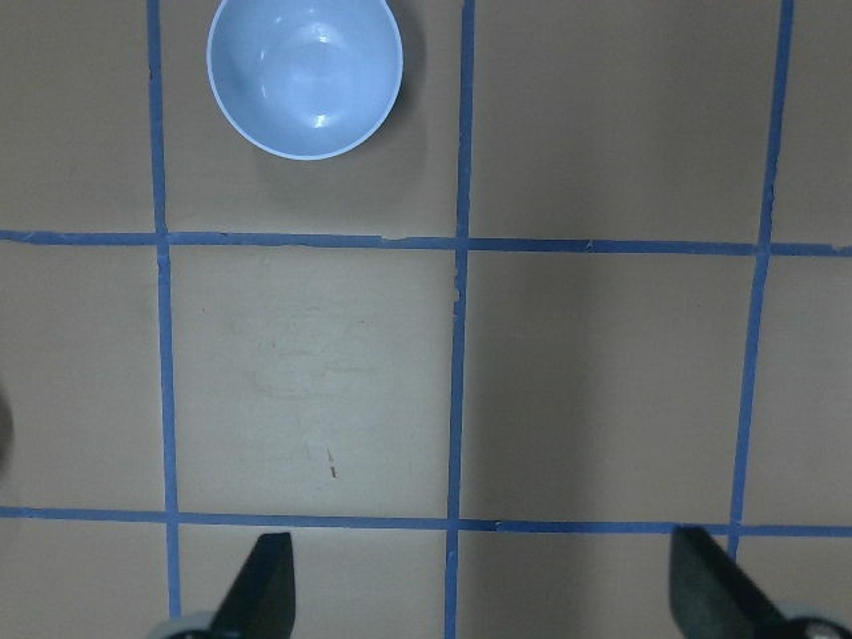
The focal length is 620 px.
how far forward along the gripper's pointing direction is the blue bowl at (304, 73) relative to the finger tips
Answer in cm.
33.6 cm forward.

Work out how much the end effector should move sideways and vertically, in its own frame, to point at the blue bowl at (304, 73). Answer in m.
It's 0.111 m left and 0.210 m up.

